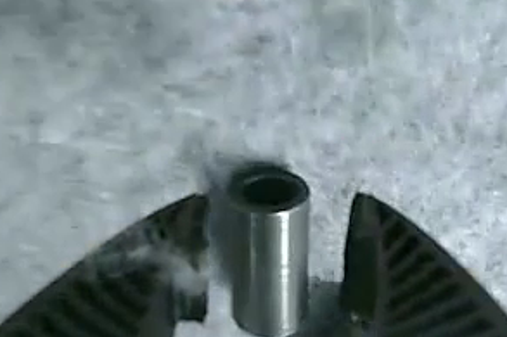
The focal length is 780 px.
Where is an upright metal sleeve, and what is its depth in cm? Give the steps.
Location: (269, 247)
Endpoints: (268, 166), (268, 336)
Span in the image = 336 − 166 = 170 px
True span ≈ 3.9 cm
Distance from the camera = focal length × true span / span in the image = 780 × 3.9 / 170 = 17.9 cm
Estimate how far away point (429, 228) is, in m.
0.181
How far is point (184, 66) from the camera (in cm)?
16.7
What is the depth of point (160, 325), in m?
0.105
